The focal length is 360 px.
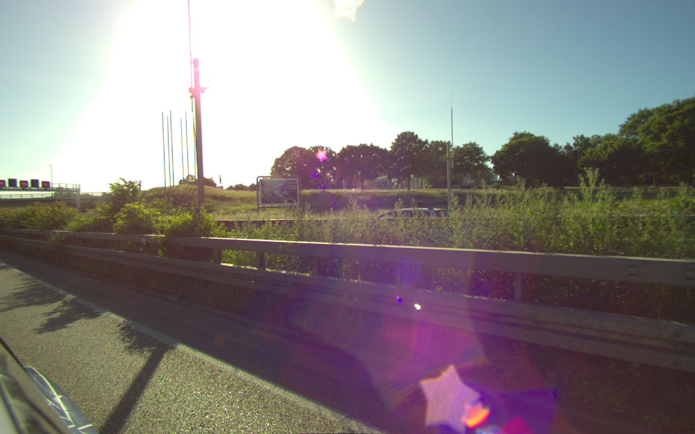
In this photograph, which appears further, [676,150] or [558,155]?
[558,155]

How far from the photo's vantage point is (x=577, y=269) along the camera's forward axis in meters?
2.97

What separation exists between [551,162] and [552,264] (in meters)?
67.7

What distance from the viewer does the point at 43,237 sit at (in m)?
15.1

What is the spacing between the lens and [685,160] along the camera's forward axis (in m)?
50.6

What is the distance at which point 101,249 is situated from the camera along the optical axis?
32.5ft

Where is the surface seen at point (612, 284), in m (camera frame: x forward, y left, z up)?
(3.53, -2.64, -0.66)

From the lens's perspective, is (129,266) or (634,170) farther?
(634,170)

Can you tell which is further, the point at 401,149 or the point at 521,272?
the point at 401,149

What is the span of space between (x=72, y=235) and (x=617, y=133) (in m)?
93.9

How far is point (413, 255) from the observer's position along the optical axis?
158 inches

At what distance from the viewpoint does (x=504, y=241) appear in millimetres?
4048

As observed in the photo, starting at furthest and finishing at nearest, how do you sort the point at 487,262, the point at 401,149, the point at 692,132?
the point at 401,149 → the point at 692,132 → the point at 487,262

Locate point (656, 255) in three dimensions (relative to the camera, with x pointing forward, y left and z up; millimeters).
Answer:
(3271, -2844, -347)

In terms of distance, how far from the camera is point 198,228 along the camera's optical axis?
714 cm

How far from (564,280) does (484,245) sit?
2.68ft

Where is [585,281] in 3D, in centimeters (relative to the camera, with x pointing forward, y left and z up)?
(360, -243, -64)

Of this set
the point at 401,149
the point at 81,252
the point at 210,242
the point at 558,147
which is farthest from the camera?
the point at 401,149

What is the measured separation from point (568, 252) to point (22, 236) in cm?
2309

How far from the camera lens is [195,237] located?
23.1 ft

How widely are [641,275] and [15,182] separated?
9955 cm

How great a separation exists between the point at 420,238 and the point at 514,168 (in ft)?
220

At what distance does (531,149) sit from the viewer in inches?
2485
